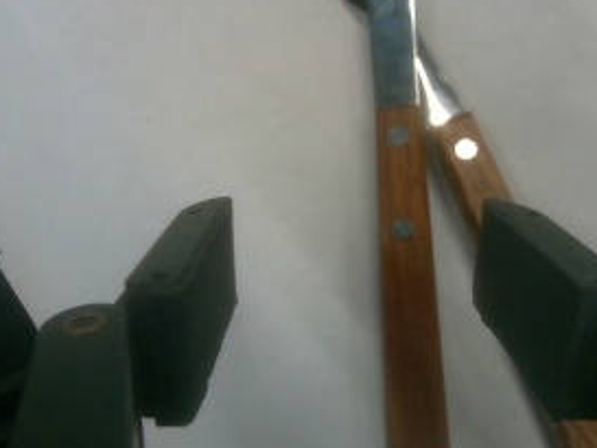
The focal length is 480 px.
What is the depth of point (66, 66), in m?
0.168
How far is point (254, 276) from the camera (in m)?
0.147
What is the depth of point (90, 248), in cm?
15.4
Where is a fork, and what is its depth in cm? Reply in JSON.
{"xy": [455, 138], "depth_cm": 14.4}
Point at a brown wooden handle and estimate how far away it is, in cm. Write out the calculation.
Position in the image: (414, 385)
Edge pixels: (384, 286), (434, 283)
Size in the image = sqrt((434 - 384)**2 + (286 - 283)**2) = 50 px
Actual size ~ 1.4 cm
Depth = focal length * actual size / size in the image = 480 * 1.4 / 50 = 13.4 cm
